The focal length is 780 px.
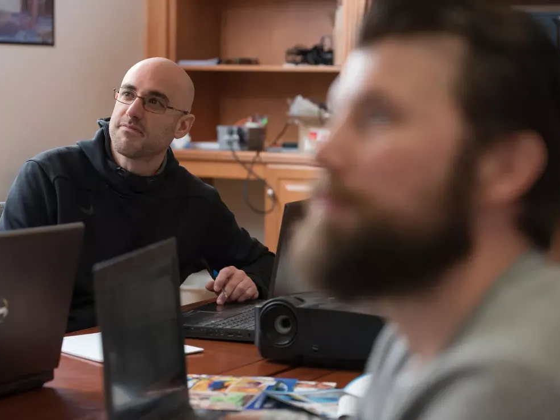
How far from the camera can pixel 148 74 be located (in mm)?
2382

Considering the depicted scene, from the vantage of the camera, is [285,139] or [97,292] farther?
[285,139]

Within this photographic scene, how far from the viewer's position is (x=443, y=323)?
71 cm

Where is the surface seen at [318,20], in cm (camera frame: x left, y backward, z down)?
(-19, -386, -94)

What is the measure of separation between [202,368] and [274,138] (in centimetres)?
262

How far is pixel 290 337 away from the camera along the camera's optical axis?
4.83ft

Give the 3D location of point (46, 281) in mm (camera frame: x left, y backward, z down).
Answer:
(374, -1256, 115)

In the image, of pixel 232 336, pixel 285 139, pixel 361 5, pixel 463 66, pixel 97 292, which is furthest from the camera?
pixel 285 139

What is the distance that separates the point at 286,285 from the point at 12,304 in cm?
58

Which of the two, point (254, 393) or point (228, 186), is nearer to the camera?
point (254, 393)

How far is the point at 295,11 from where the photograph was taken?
3.89 meters

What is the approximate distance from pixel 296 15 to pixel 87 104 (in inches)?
44.7

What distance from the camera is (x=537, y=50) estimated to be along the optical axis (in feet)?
2.26

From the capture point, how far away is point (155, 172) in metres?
2.34

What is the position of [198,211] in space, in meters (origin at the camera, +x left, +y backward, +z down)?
(0.24, -2.31, 0.01)

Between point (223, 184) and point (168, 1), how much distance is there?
1.00 metres

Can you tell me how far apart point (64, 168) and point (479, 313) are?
1.66 m

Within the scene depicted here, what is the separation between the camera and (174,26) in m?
3.56

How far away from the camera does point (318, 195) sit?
2.36ft

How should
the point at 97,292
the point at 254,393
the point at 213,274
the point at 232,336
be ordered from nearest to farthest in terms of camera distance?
the point at 97,292 → the point at 254,393 → the point at 232,336 → the point at 213,274

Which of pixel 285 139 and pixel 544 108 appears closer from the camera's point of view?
pixel 544 108

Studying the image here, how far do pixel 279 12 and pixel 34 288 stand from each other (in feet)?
9.64

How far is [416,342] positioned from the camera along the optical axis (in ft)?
2.43
